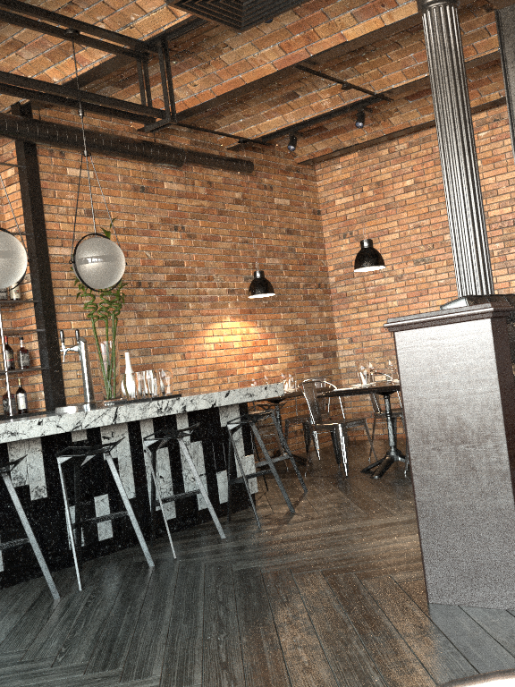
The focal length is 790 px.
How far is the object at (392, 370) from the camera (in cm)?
702.7
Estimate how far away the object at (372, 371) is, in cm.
683.7
